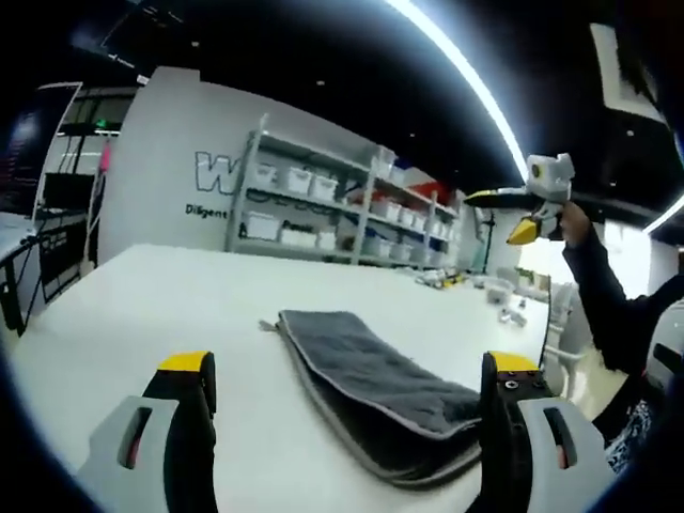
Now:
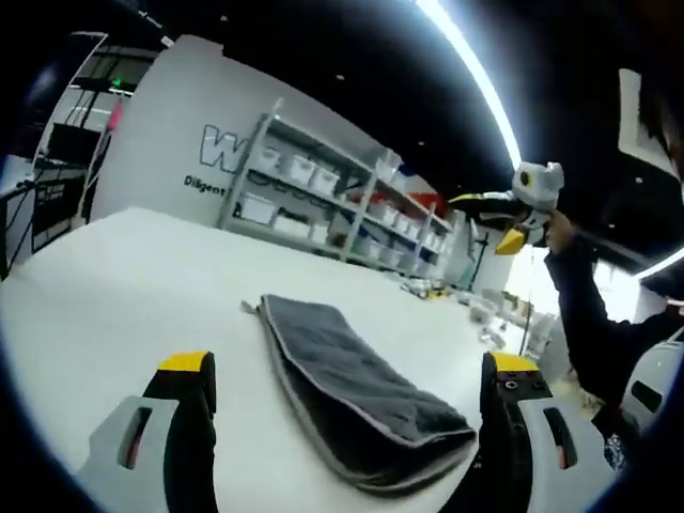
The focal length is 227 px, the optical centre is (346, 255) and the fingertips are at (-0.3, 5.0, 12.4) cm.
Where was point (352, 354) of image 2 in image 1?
[372, 355]
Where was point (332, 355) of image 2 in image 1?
[354, 359]
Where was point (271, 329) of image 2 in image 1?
[293, 344]
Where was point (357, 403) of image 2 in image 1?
[383, 403]
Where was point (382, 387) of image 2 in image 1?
[406, 384]
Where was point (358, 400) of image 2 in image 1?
[384, 400]
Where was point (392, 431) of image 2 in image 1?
[420, 425]
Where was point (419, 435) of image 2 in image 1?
[448, 426]
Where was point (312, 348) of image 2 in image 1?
[334, 356]
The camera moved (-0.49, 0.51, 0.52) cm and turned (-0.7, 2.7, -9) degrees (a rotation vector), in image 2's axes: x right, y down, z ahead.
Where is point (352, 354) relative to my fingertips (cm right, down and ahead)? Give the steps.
Same point in image 1: (372, 355)
Lens distortion: small
Without the rotation = (372, 355) rotated by (0.7, -2.7, 9) degrees = (346, 353)
Disparity in x = 346 − 352 = -6 px, too small to triangulate
Depth by eye ≈ 31.3 cm
Right of the camera ≈ 0.9 cm
Down from the camera ≈ 14.5 cm
From the fingertips = (right, down, depth) − fingertips = (0.9, 14.5, 31.3) − (-0.3, 5.0, 12.4) = (1.2, 9.5, 18.9) cm
Would closing now pinch that exact spot? no
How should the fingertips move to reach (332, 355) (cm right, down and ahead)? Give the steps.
Same point in image 1: (354, 359)
Lens distortion: small
Without the rotation = (354, 359) rotated by (0.7, -2.7, 9) degrees = (327, 355)
Disparity in x = 327 − 332 = -5 px, too small to triangulate
Depth by eye ≈ 28.9 cm
Right of the camera ≈ -1.8 cm
Down from the camera ≈ 13.6 cm
From the fingertips = (right, down, depth) − fingertips = (-1.8, 13.6, 28.9) − (-0.3, 5.0, 12.4) = (-1.5, 8.6, 16.5) cm
Would closing now pinch that exact spot? no
